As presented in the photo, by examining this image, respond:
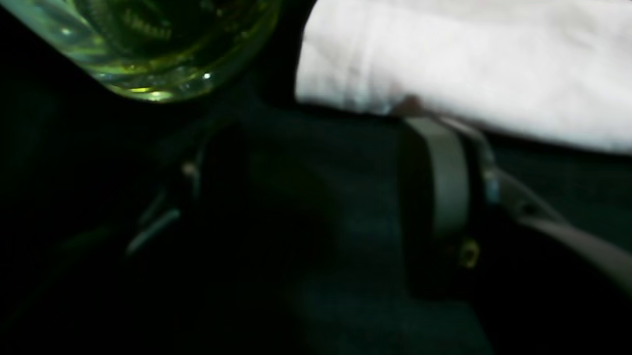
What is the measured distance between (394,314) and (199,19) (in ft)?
0.435

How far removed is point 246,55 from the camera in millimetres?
177

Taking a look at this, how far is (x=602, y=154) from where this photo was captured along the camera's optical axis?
0.461 feet

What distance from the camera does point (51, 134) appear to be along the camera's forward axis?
0.194 m

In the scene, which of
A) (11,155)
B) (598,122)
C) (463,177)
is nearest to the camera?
(463,177)

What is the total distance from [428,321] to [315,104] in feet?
0.295

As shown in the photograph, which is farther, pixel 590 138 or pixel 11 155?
pixel 11 155

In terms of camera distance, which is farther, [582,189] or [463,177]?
[582,189]

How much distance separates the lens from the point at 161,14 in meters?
0.173

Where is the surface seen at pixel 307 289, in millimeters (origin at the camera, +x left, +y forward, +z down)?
(3, 150, 39)

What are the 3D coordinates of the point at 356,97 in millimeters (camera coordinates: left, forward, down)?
(-15, 152, -29)

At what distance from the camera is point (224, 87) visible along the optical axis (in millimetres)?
180

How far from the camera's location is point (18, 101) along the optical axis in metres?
0.203

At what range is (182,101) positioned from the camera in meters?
0.182

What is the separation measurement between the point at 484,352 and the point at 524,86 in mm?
88

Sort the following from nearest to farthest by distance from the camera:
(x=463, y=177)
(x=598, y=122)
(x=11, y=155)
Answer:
(x=463, y=177)
(x=598, y=122)
(x=11, y=155)

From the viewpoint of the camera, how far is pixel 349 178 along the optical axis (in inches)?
6.19

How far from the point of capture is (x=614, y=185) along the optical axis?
0.137 meters

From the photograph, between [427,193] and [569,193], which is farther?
[569,193]

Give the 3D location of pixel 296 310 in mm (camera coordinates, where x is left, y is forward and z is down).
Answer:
(7, 149, 47)

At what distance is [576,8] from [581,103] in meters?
0.038

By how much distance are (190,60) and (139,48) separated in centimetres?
2.0

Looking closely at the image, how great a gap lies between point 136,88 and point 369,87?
0.307ft
